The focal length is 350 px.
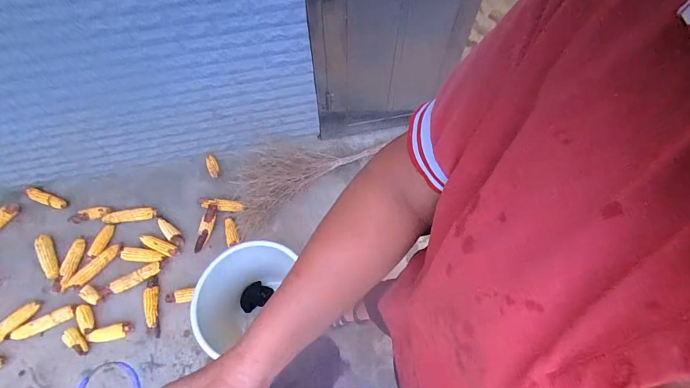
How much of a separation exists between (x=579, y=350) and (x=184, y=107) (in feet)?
4.31

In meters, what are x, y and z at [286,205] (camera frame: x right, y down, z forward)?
(-0.237, 0.046, 1.422)

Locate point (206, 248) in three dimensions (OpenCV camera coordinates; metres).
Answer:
(-0.539, 0.213, 1.372)

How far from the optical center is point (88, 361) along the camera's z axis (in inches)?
46.76

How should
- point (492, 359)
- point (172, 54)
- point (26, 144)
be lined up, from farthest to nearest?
1. point (26, 144)
2. point (172, 54)
3. point (492, 359)

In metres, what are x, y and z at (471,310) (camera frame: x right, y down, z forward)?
(0.076, 0.070, 0.210)

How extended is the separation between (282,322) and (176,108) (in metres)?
1.12

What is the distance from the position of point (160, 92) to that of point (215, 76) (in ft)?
0.61

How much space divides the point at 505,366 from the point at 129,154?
1.48 meters

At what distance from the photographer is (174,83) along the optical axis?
1.12 meters

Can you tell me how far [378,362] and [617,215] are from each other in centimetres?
124.4

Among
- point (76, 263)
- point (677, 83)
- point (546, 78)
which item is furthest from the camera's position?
point (76, 263)

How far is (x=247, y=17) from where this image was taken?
3.174ft

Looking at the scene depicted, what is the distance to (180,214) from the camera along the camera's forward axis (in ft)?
4.56

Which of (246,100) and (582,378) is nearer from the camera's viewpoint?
(582,378)

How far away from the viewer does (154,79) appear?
108.8 cm

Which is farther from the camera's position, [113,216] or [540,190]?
[113,216]

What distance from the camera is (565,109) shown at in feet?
0.53

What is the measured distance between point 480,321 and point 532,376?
37 millimetres

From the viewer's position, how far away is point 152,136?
129.3 centimetres

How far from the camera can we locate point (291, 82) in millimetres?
1220

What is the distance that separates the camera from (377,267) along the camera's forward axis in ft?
1.12
